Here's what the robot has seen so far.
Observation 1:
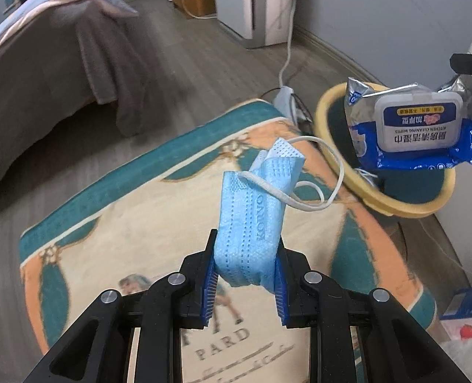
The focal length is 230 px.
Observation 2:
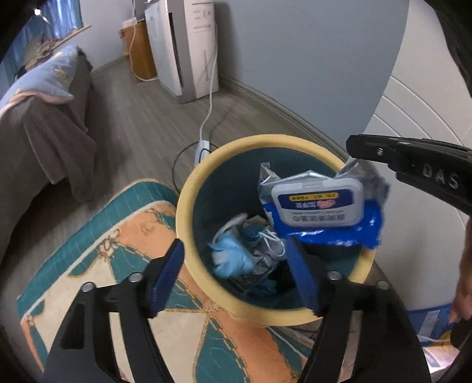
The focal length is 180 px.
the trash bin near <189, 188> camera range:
0.22 m
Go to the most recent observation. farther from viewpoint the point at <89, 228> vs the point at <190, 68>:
the point at <190, 68>
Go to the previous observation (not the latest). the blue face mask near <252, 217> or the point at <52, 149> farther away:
the point at <52, 149>
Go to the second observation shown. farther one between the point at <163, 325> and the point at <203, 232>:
the point at <203, 232>
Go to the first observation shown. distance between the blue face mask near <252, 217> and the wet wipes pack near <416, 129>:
0.20 m
